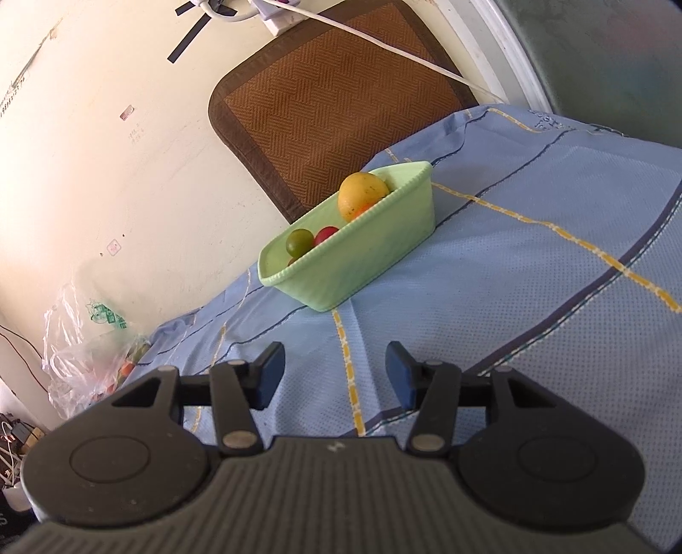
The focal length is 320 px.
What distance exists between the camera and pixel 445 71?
0.332 meters

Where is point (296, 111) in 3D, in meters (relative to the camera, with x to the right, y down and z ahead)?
(-0.058, -0.247, 0.435)

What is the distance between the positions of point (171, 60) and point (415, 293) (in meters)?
0.529

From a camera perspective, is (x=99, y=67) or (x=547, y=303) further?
(x=99, y=67)

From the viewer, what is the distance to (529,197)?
0.675 feet

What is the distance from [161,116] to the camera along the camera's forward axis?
0.430 metres

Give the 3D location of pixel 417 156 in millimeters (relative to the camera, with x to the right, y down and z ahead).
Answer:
(120, -172, 428)

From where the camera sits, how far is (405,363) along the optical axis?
0.104m

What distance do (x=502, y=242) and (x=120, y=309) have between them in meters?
0.693

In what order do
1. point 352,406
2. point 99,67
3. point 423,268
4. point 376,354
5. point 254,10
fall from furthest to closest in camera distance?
point 99,67 → point 254,10 → point 423,268 → point 376,354 → point 352,406

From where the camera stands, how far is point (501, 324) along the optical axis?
139mm

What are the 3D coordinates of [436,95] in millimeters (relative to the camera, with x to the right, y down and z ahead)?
(165, -291, 436)

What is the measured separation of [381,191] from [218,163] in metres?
0.298

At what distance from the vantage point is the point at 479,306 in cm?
15.9

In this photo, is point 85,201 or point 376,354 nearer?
point 376,354

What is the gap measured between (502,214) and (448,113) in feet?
1.078

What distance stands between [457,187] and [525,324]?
0.206 m

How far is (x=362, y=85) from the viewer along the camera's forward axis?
16.74 inches

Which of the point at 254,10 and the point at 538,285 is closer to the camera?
the point at 538,285

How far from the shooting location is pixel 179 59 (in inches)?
15.43

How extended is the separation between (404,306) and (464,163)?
229 millimetres

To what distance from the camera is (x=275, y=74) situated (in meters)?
0.399

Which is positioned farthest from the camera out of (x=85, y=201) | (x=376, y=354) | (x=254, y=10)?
(x=85, y=201)
